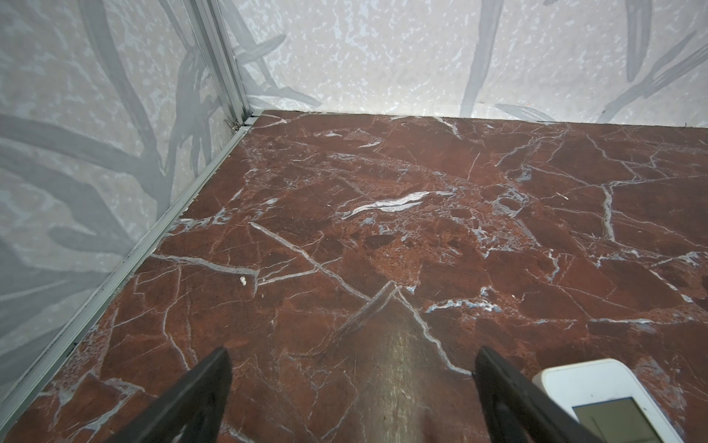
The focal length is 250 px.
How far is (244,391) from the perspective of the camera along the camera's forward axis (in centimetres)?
15.7

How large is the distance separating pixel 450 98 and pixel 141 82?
41.8 cm

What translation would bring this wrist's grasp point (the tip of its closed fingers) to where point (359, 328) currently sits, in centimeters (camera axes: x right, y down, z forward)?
(0.6, 2.2, 8.5)

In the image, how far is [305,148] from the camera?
0.335 meters

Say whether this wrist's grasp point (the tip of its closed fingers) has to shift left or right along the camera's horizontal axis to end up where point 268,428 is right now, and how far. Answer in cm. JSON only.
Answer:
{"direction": "left", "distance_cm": 4.8}

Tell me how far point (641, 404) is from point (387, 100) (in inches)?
16.05

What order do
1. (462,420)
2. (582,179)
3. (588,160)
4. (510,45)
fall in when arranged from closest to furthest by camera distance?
(462,420)
(582,179)
(588,160)
(510,45)

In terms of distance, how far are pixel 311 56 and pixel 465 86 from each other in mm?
244

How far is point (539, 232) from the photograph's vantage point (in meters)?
0.231

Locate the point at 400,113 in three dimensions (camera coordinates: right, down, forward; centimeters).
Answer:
(8.1, -17.0, 42.3)

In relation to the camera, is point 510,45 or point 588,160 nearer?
point 588,160

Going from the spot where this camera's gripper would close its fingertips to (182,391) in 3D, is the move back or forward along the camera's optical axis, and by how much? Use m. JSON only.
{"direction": "back", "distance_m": 0.021}

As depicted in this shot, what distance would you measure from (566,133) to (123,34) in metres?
0.550

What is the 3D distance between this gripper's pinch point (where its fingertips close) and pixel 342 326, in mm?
90

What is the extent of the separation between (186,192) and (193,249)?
0.565 ft

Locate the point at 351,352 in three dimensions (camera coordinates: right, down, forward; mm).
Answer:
(-1, 84, 170)

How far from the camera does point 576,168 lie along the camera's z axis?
0.291 meters

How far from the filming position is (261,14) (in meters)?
0.359

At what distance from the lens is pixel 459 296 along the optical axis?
0.633ft

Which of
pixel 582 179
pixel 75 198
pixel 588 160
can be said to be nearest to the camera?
pixel 75 198

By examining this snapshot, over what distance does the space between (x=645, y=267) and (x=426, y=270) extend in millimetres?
179

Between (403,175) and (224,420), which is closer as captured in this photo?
(224,420)

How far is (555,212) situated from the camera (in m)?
0.247

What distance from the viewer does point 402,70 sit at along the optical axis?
1.256 feet

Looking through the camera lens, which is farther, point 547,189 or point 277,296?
point 547,189

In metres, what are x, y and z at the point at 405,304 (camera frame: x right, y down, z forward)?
(0.040, 0.060, 0.190)

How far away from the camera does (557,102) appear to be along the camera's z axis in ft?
1.244
